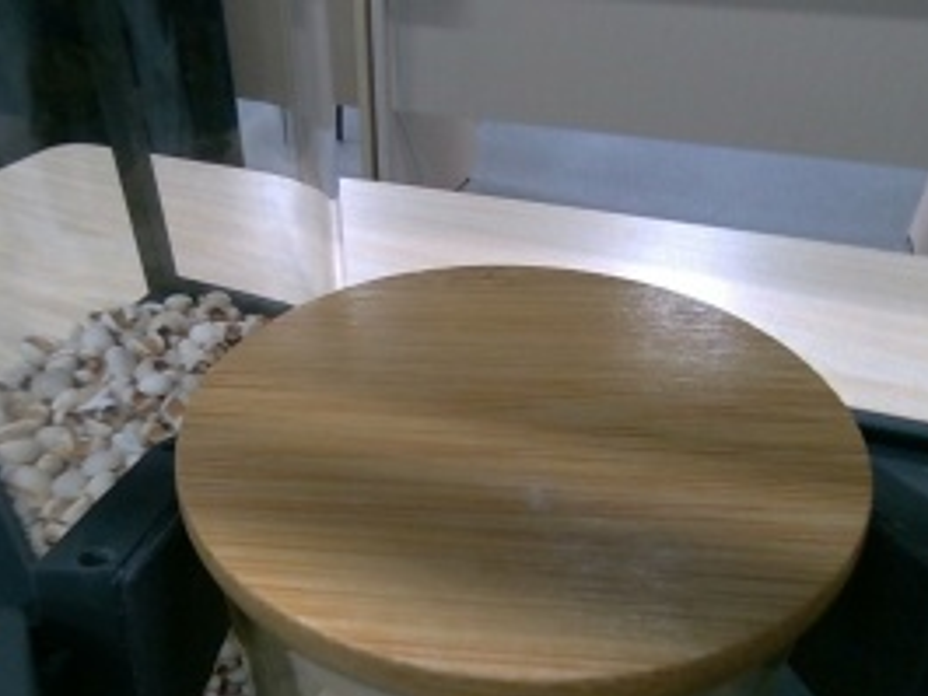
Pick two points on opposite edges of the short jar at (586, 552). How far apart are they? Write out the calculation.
Physical size ~ 5.9 cm
Edges: (201, 552), (856, 552)
Size in the image = 856 - 201 = 655 px
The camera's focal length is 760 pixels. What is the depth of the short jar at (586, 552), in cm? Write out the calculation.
Distance = focal length * physical size / size in the image = 760 * 5.9 / 655 = 6.8 cm
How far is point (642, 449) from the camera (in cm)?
7.9
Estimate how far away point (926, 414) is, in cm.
29.5
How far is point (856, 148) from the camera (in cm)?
156.3
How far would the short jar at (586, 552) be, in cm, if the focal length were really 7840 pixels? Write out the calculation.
Distance = focal length * physical size / size in the image = 7840 * 5.9 / 655 = 70.6 cm
